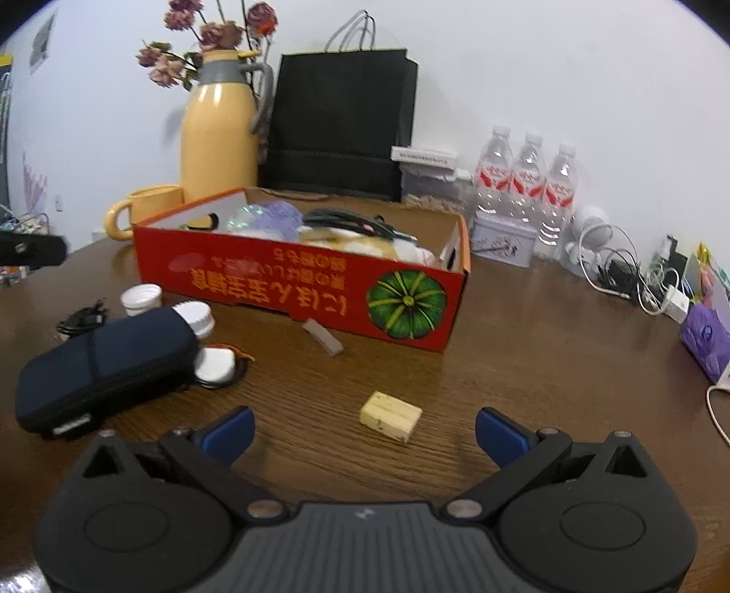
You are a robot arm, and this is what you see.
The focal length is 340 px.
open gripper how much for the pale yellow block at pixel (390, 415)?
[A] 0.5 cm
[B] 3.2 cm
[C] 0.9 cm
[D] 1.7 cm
B
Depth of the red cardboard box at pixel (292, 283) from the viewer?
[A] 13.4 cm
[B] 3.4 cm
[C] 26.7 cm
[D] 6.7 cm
C
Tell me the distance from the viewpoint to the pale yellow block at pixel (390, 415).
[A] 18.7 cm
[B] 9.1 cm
A
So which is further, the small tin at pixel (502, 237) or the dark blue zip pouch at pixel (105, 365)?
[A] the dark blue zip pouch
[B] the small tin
B
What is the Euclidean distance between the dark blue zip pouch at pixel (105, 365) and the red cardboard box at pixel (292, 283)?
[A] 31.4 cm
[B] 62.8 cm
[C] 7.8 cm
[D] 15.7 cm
D
